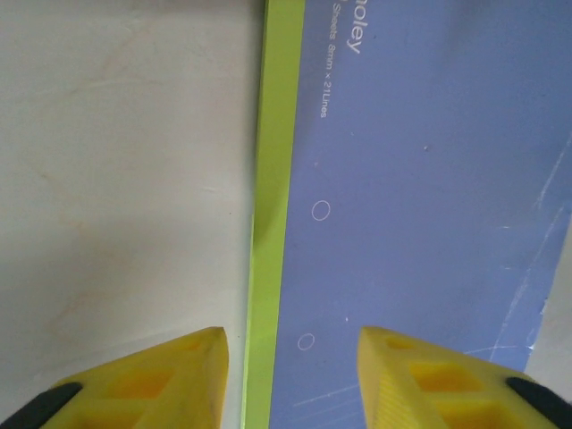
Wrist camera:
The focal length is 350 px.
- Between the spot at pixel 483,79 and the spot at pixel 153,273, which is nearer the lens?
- The spot at pixel 153,273.
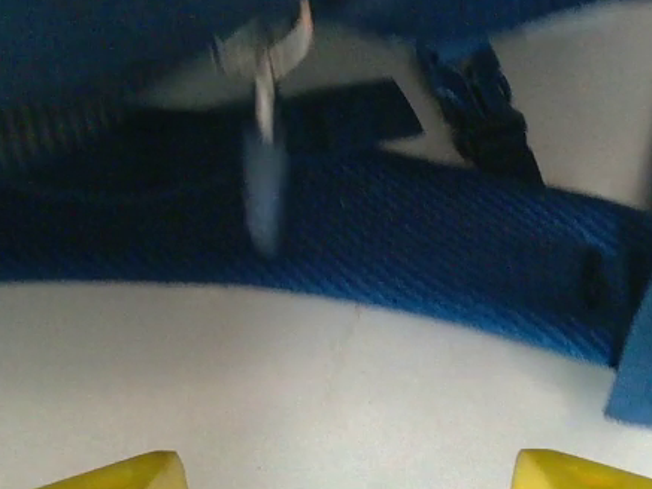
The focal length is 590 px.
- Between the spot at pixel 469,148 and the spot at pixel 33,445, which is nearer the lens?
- The spot at pixel 33,445.
